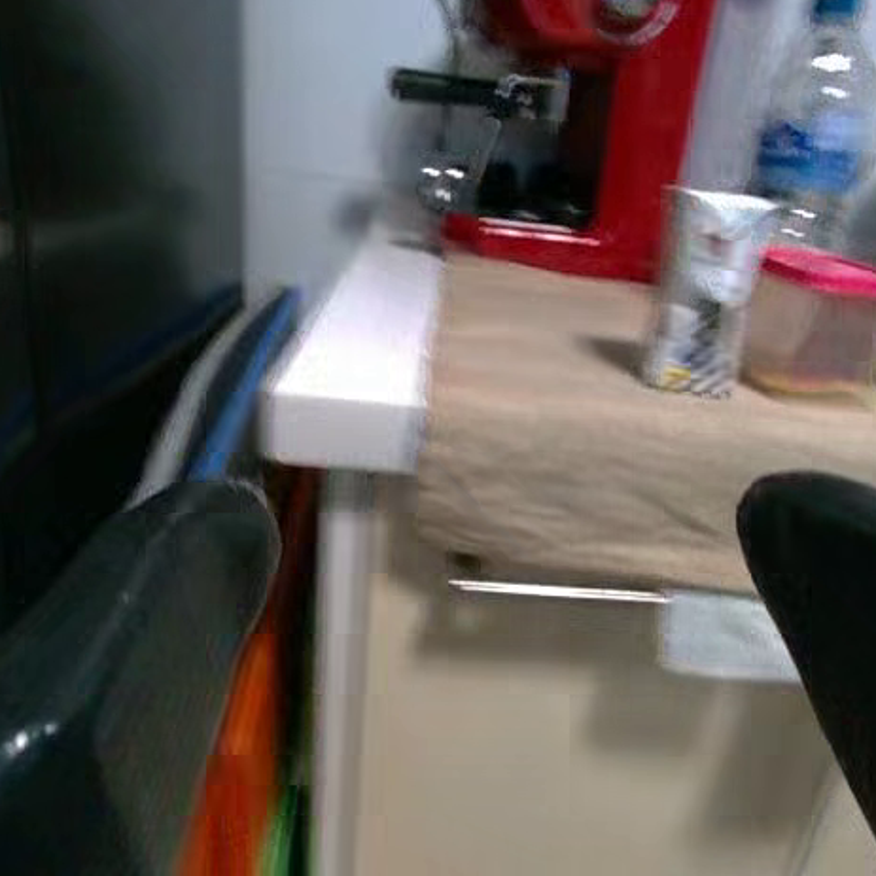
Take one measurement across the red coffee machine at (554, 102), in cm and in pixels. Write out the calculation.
Actual size ≈ 24.2 cm
Opposite edges: (395, 70), (686, 129)
Size in the image = √((686 − 395)² + (129 − 70)²) = 297 px
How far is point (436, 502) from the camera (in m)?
0.34
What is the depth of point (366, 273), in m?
0.56
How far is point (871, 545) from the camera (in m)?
0.07
